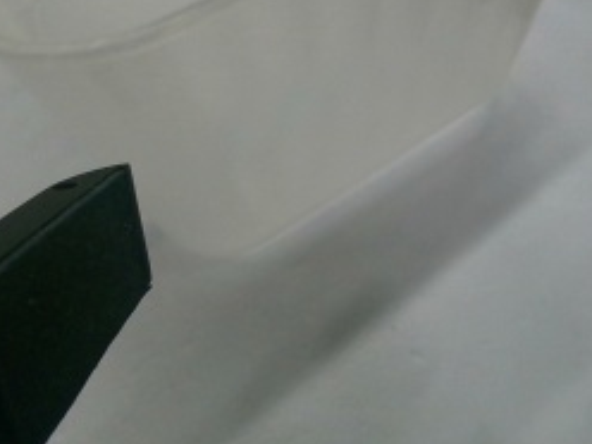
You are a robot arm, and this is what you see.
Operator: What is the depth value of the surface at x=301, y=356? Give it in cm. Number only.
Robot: 14.1
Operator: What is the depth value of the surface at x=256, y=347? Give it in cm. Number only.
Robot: 14.4
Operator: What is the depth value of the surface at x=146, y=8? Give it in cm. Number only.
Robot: 22.4
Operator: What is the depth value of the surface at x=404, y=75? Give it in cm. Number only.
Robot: 12.7
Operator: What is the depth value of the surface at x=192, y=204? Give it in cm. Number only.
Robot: 12.5
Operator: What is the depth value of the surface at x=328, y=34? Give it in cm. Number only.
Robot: 9.8
